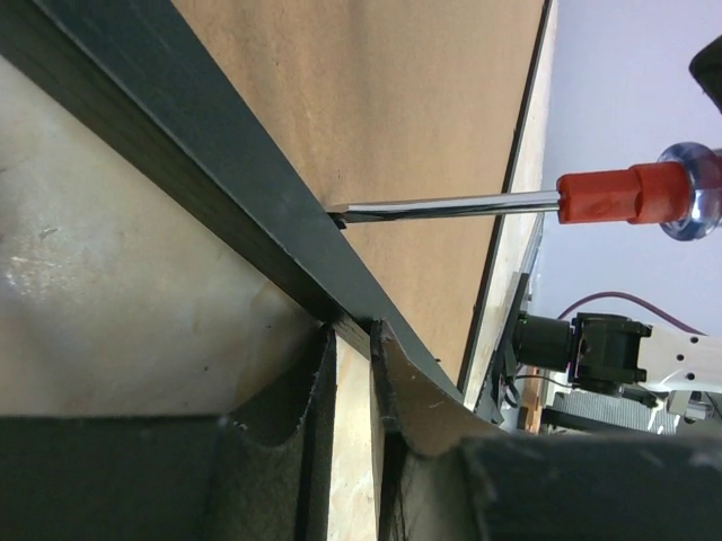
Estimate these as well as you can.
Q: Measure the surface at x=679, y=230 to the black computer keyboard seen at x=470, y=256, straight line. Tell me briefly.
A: This photo doesn't show any black computer keyboard.
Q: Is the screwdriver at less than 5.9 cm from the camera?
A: No.
